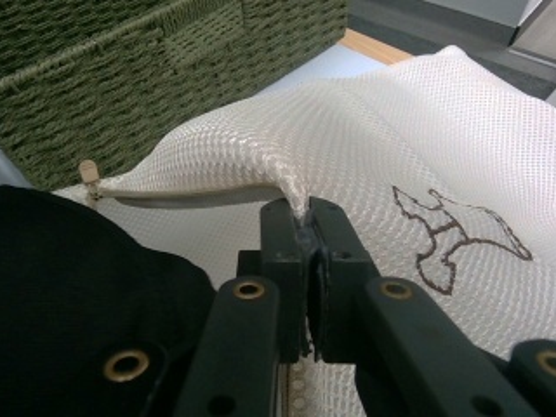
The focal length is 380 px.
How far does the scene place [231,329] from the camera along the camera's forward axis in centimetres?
6.0

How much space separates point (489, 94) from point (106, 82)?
1.063ft

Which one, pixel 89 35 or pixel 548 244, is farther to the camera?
pixel 89 35

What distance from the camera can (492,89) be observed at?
1.127ft

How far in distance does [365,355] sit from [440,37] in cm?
173.0

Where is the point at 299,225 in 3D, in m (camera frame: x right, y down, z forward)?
(0.006, 0.005, 0.106)

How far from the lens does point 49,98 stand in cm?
26.1

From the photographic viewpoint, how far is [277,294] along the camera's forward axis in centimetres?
6.9

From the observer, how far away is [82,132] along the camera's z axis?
0.955 ft

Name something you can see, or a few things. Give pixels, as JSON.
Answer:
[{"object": "mesh bag", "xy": [456, 148]}]

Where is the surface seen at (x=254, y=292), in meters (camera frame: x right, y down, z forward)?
(-0.004, 0.016, 0.071)

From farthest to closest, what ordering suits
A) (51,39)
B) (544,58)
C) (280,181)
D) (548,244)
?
(544,58)
(51,39)
(548,244)
(280,181)

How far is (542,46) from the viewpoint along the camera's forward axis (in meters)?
1.399

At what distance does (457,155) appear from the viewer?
0.317m

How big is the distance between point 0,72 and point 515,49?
1619 millimetres

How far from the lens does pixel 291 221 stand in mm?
99

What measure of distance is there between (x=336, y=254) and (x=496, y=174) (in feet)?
0.879

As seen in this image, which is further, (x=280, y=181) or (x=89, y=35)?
(x=89, y=35)
